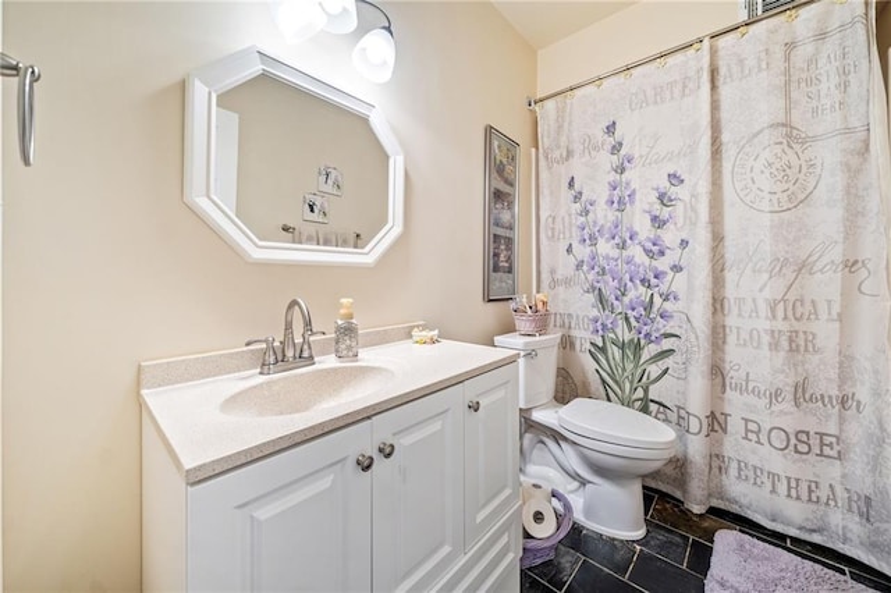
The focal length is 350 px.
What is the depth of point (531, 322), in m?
1.80
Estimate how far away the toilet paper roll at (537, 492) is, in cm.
153.5
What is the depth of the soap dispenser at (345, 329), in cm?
111.4
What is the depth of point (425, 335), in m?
1.37
